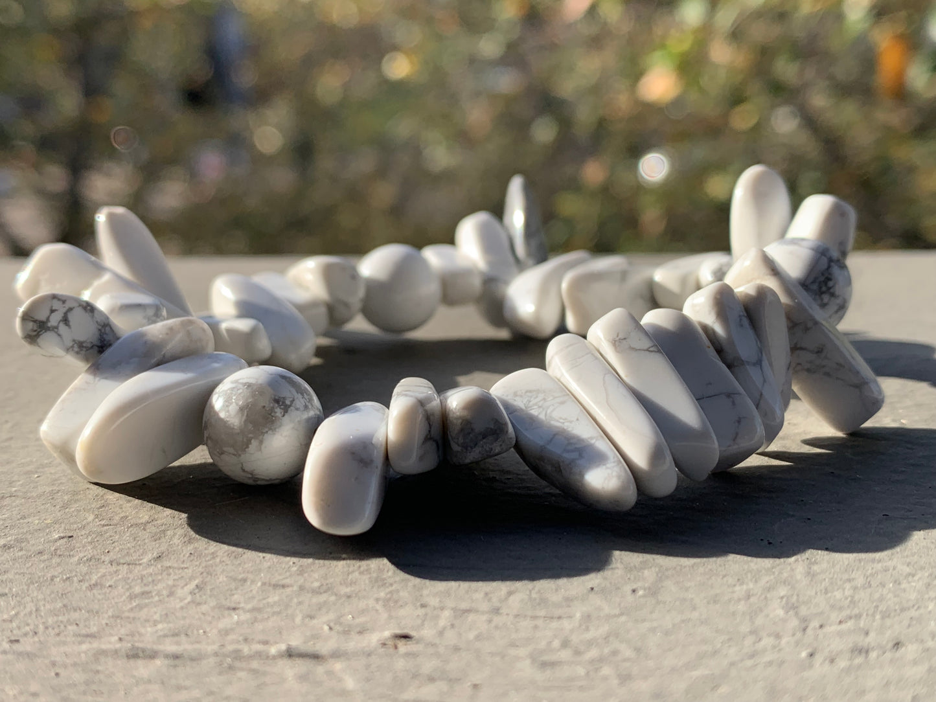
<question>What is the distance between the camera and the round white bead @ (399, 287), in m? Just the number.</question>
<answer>0.165</answer>
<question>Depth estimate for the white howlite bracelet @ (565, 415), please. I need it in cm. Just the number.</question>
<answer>11.4</answer>
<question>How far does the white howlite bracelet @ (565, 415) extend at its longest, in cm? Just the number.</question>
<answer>6.6</answer>
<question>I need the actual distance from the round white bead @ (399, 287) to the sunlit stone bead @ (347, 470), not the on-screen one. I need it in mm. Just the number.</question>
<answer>61</answer>
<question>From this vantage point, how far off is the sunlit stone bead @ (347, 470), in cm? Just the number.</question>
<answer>10.6</answer>
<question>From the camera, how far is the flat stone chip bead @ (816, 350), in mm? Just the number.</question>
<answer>126</answer>
